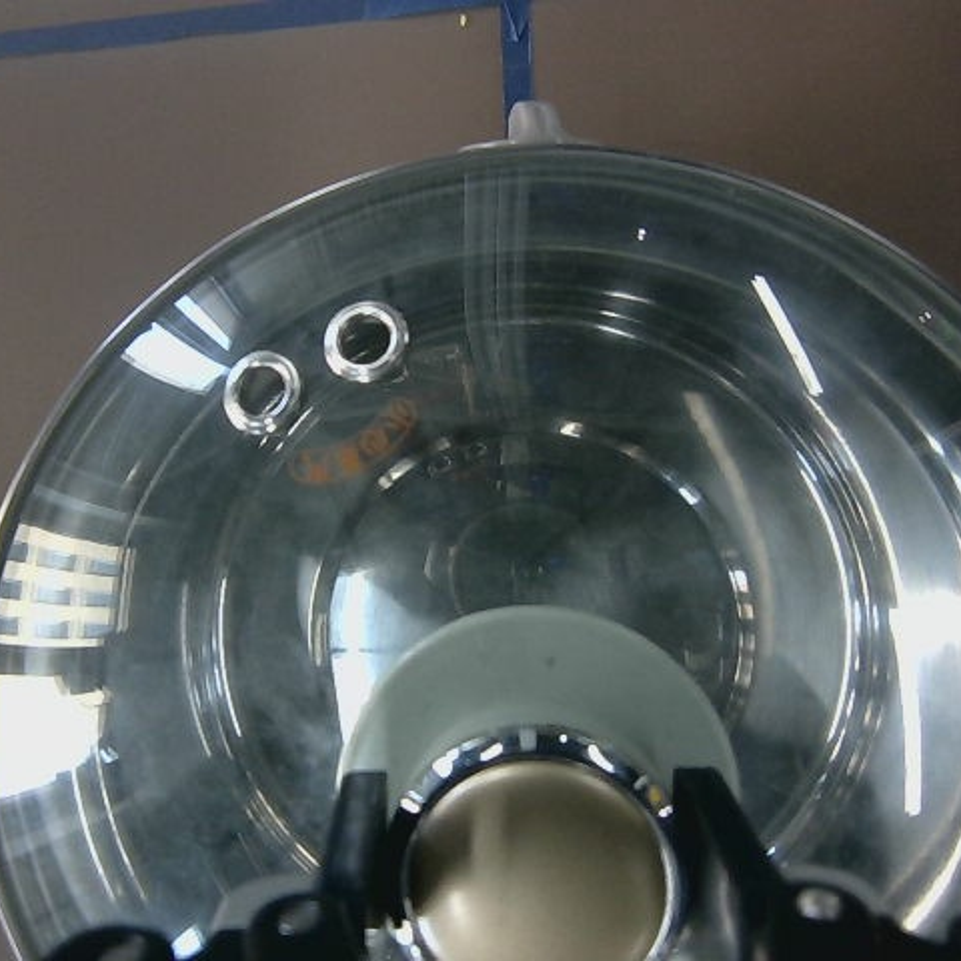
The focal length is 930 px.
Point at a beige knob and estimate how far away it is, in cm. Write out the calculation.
Location: (537, 861)
Endpoints: (409, 859), (663, 859)
Span in the image = 663 − 409 = 254 px
Actual span ≈ 3.6 cm
Depth = focal length × actual span ÷ span in the image = 930 × 3.6 ÷ 254 = 13.2 cm
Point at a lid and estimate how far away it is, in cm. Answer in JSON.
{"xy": [389, 439], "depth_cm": 23.7}
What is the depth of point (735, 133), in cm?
30.4
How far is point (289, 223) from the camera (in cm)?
19.1
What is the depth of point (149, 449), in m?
0.209
